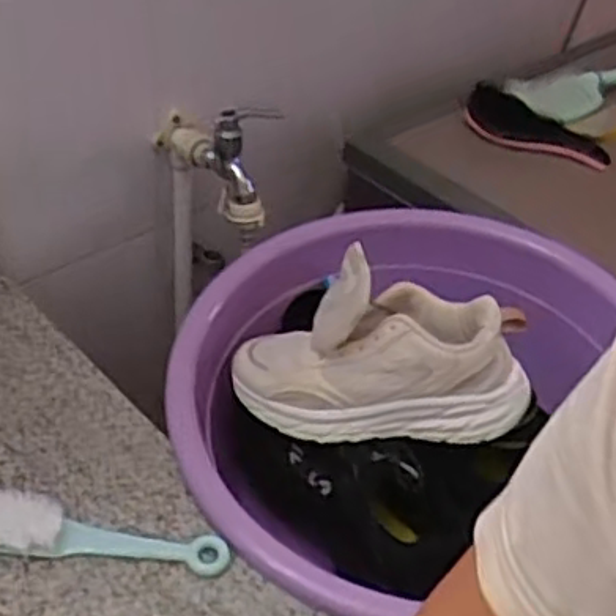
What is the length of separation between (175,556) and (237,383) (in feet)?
0.591

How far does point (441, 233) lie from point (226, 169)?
0.724 ft

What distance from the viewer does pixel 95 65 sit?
106.8 centimetres

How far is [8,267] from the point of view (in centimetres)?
91.9

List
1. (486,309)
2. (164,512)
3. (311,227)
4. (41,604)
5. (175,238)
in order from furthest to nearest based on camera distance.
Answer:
(175,238) > (311,227) > (486,309) > (164,512) > (41,604)

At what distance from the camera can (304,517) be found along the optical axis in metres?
0.732

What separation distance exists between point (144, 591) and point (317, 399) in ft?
0.706

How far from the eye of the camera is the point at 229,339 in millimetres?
819

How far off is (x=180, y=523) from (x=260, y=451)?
0.467 ft

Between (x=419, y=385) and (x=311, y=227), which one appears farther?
(x=311, y=227)

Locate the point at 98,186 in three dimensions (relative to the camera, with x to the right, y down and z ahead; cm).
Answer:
(-22.2, -12.8, 91.5)

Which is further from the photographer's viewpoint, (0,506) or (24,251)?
(24,251)

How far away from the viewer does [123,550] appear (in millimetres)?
623

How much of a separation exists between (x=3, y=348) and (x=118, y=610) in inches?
10.56

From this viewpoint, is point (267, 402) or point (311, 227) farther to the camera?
point (311, 227)

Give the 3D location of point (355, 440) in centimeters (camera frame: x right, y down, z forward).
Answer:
(3.9, 11.0, 74.7)

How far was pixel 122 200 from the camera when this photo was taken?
93.6 cm

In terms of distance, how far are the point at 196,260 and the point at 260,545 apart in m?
0.474

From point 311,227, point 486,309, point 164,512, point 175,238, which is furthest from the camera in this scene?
point 175,238

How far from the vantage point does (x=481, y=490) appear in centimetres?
78.2

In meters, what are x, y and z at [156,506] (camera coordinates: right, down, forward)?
(-0.112, 0.145, 0.655)

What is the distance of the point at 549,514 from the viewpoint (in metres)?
0.329

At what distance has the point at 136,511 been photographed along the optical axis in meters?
0.650
